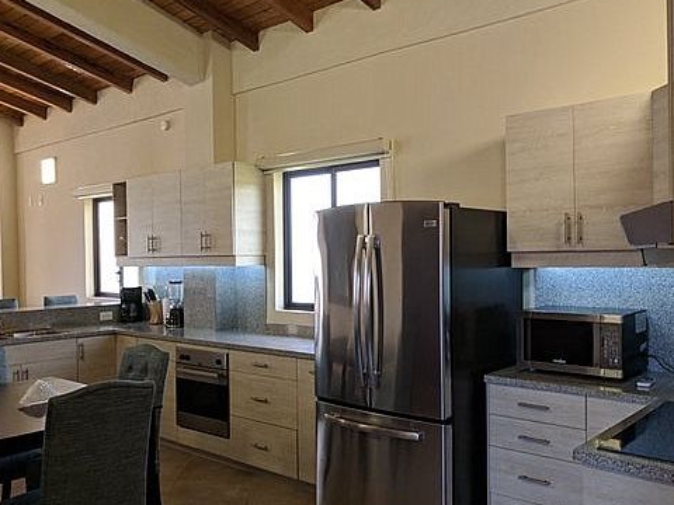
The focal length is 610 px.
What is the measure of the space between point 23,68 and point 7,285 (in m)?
3.04

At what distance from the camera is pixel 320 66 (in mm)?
4448

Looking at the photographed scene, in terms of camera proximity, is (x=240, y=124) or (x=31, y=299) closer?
(x=240, y=124)

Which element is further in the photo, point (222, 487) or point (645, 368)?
point (222, 487)

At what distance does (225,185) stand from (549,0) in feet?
8.52

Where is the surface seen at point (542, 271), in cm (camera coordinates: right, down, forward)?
(114, 10, 335)

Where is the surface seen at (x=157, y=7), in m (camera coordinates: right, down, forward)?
(-1.40, -1.92, 4.85)

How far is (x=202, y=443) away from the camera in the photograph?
449 centimetres

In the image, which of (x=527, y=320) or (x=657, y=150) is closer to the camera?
(x=657, y=150)

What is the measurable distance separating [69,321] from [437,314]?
13.3ft

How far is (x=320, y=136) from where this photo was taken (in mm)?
4486

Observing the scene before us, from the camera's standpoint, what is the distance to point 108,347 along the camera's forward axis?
526 cm

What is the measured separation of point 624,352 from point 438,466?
39.1 inches

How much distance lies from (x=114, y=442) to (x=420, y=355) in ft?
4.51

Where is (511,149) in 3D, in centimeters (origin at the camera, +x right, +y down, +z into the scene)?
(89, -52, 307)

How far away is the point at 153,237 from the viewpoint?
5257 mm

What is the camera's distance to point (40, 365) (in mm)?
4908

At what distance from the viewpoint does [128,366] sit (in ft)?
11.7

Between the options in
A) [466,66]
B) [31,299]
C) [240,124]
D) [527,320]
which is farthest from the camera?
[31,299]

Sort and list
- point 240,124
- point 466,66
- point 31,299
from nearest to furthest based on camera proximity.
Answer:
point 466,66
point 240,124
point 31,299

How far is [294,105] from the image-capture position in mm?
4654

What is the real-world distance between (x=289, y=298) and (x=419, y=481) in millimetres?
2254

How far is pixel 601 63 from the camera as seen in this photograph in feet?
10.2
